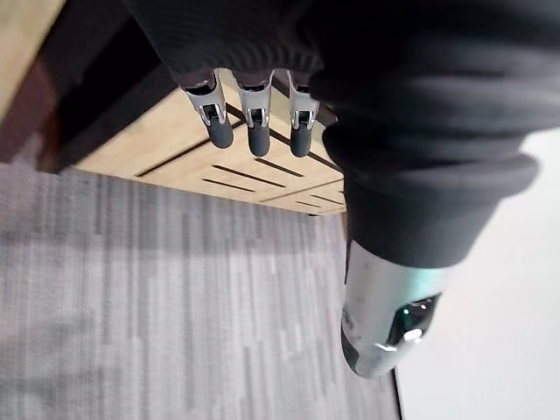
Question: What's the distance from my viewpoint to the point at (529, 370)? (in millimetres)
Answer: 1309 mm.

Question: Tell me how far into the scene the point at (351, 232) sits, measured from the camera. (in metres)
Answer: The point at (351, 232) sits about 0.084 m away.

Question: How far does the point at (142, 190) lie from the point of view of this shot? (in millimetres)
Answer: 717 mm from the camera.

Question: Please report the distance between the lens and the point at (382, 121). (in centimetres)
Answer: The depth is 5.7 cm.

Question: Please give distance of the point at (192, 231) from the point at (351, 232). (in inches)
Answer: Just about 30.6 in.

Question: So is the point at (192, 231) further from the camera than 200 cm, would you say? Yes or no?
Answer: no

